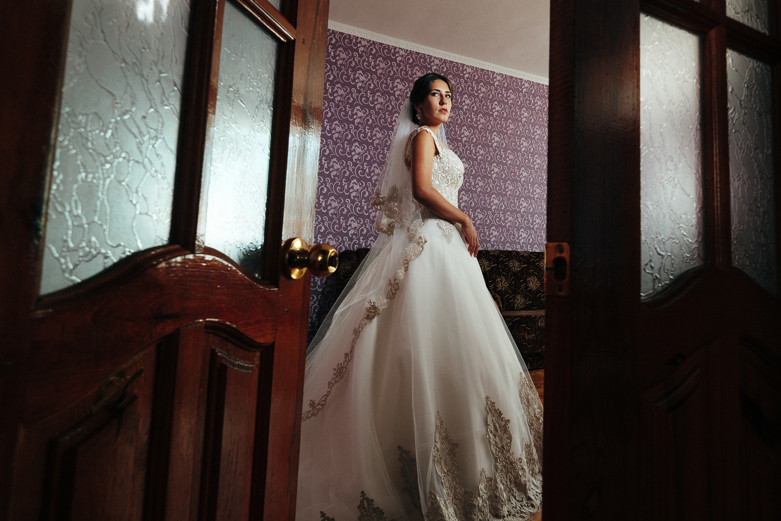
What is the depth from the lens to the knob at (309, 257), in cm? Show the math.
Opposite edges: (280, 258), (338, 258)
True size across the line of sight: about 8.6 cm
Size in pixels = 338 - 280 = 58 px
Focal length: about 430 px
Distance = focal length * true size / size in pixels = 430 * 8.6 / 58 = 63.8 cm
